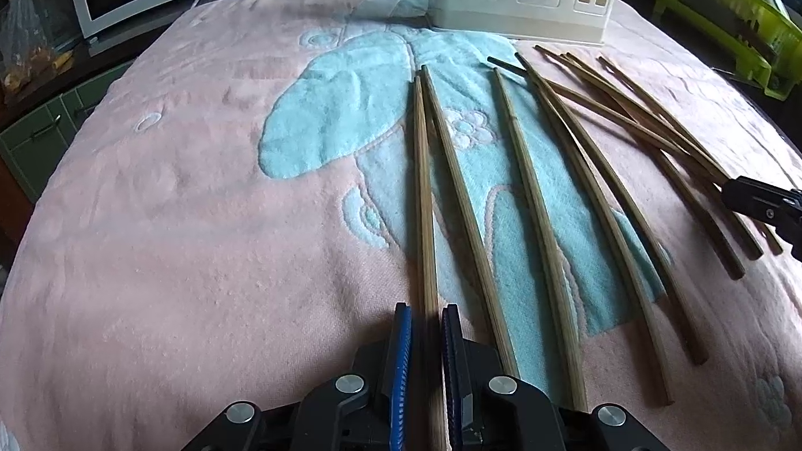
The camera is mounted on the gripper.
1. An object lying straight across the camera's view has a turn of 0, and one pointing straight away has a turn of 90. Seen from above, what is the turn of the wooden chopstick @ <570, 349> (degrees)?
87°
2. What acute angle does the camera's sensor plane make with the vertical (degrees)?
52°
